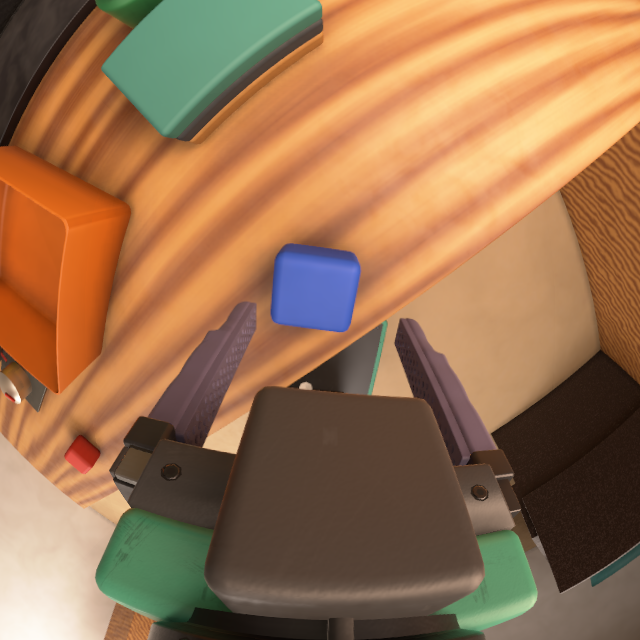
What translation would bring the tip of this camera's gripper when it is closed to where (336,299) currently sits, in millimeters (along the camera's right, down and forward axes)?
(8, -17, 54)

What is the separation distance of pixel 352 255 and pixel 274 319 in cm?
7.9

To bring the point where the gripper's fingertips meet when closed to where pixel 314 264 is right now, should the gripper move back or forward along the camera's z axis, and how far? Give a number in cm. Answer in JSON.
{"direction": "forward", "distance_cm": 4.3}

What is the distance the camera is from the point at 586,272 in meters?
0.960

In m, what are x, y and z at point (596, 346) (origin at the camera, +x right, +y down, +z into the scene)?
(1.486, 0.142, 1.121)

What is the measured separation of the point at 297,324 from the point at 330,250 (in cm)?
6.5

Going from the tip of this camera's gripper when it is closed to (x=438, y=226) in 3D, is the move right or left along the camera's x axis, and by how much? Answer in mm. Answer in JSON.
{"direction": "right", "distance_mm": 99}

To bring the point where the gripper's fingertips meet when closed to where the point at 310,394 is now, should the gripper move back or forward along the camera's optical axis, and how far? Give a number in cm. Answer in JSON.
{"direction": "back", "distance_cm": 12.0}

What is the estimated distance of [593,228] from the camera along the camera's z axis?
0.753m

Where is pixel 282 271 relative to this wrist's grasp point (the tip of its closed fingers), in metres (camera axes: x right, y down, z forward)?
(-0.031, -0.037, 0.046)

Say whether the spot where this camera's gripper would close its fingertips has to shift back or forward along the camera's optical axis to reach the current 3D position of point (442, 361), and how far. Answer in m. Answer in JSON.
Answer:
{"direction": "back", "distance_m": 0.044}

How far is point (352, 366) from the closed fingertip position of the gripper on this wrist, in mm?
745

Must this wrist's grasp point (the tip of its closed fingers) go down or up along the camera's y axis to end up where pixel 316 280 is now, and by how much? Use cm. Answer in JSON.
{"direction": "up", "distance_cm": 3.1}

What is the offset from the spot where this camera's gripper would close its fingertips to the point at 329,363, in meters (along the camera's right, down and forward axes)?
(0.024, 0.129, 0.724)

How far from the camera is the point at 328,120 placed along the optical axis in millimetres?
204

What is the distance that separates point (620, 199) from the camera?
530mm

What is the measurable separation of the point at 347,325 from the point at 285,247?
0.078 meters

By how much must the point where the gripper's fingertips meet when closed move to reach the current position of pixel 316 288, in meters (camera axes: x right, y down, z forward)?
(-0.007, -0.025, 0.051)

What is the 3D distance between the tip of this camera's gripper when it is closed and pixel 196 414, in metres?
0.098

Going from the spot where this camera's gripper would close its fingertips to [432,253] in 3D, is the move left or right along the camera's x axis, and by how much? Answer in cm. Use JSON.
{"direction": "right", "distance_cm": 9.6}
